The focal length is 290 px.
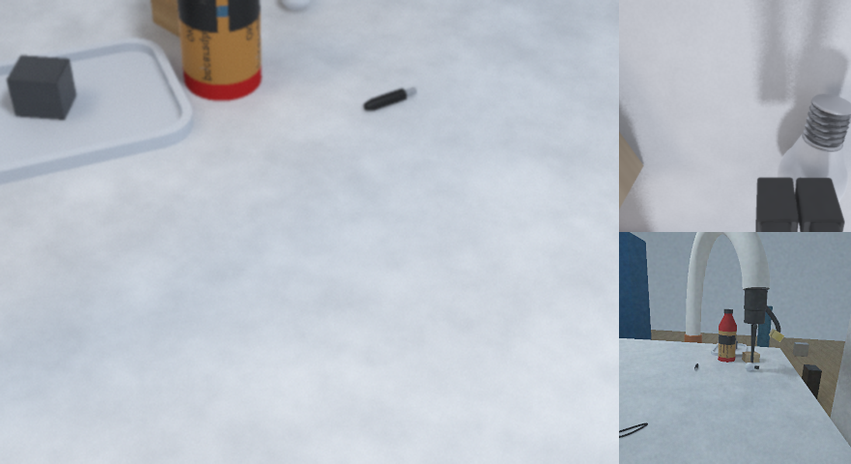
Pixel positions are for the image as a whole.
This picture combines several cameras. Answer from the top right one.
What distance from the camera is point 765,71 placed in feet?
0.320

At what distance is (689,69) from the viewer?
99 mm

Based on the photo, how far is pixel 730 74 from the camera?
9.9cm

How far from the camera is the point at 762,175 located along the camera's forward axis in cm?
11.9

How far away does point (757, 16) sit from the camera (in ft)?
0.292

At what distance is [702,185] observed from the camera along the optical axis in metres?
0.123

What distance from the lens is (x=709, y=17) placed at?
0.091 metres

